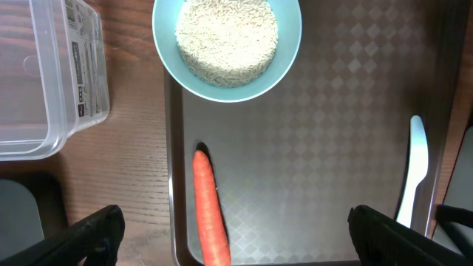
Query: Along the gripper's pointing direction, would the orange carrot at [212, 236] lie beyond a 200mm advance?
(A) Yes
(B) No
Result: (B)
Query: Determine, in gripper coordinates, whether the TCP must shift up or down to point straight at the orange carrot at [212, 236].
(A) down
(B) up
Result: (A)
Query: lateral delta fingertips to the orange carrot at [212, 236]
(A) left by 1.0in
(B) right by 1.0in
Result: (A)
